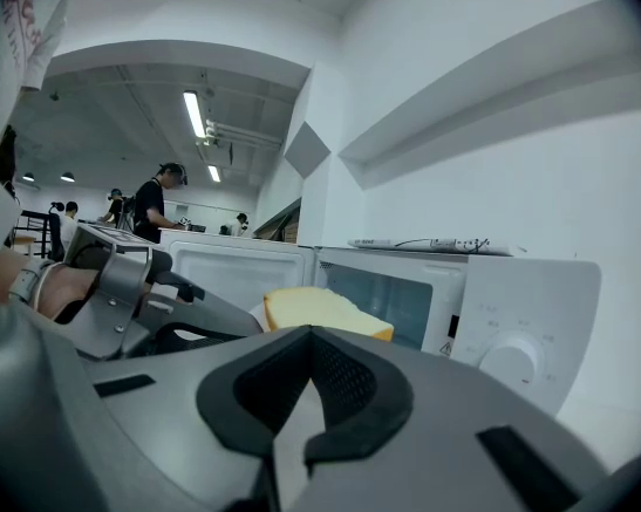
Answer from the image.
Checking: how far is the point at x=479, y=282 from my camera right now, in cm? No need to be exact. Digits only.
11
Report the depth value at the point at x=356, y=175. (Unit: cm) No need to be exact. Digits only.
82
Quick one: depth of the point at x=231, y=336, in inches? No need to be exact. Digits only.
5
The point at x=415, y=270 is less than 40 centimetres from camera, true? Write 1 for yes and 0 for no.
1
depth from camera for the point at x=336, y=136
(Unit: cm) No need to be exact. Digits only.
77
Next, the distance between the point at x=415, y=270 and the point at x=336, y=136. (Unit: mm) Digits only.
846
